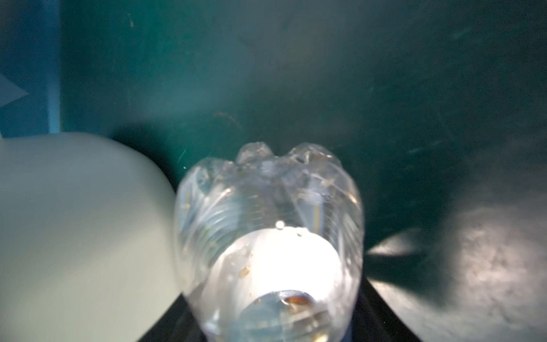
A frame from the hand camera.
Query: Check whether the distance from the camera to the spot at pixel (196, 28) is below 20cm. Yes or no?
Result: Yes
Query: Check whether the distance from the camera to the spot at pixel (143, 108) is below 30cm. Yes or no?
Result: Yes
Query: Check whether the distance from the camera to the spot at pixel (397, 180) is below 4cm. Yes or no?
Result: No
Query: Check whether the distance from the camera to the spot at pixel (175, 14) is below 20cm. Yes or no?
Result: Yes
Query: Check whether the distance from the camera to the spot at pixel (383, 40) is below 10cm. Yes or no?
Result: Yes
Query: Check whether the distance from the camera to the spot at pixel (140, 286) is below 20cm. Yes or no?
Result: Yes
